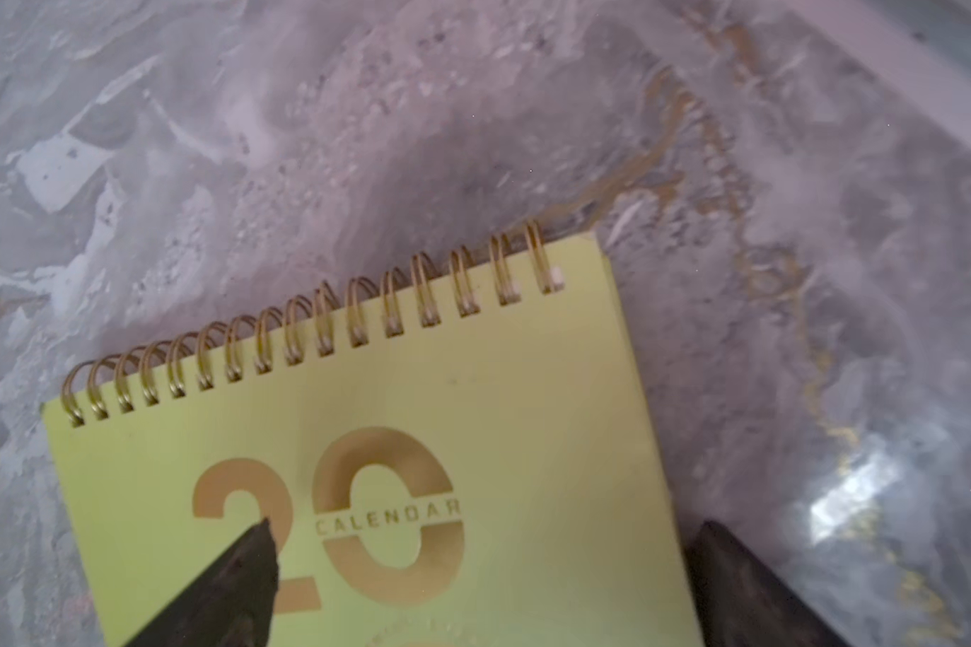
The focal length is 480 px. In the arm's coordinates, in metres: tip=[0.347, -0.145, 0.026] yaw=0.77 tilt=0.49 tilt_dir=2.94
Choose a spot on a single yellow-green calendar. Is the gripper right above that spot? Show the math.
Single yellow-green calendar: pixel (385, 488)
Going straight down, the gripper lands at: (480, 549)
Offset right in the picture ≈ -0.021 m
Offset up in the picture ≈ 0.009 m
Picture right, in the arm's axes = (cos(yaw), sin(yaw)) = (cos(0.77), sin(0.77)) = (0.718, 0.696)
Picture up, in the arm's axes = (-sin(yaw), cos(yaw)) = (-0.696, 0.718)
Move = offset right × picture right + offset up × picture up = -0.021 × (0.718, 0.696) + 0.009 × (-0.696, 0.718) = (-0.021, -0.008) m
Target = tip + move = (0.347, -0.145) + (-0.021, -0.008) = (0.326, -0.153) m
Length of the move = √((-0.021)² + (-0.008)²) = 0.022 m
Lined up (within 0.02 m)? 0.022 ≥ 0.02, so no
